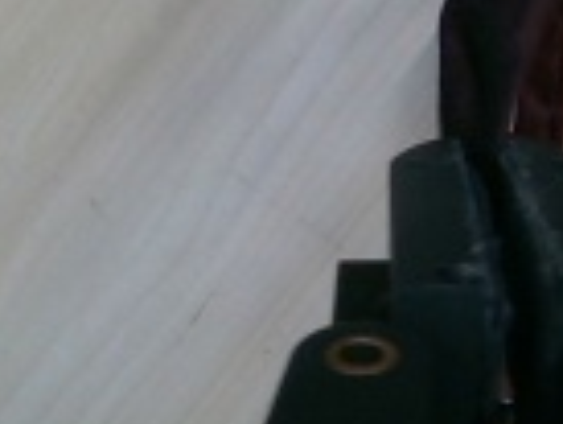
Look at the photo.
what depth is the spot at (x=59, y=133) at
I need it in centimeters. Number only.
32.1
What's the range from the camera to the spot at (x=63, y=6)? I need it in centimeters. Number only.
32.4
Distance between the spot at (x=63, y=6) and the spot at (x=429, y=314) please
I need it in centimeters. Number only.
27.2
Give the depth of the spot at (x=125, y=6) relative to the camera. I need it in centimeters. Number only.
31.9
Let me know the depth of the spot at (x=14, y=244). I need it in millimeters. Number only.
321
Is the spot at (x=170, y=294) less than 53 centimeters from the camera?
yes
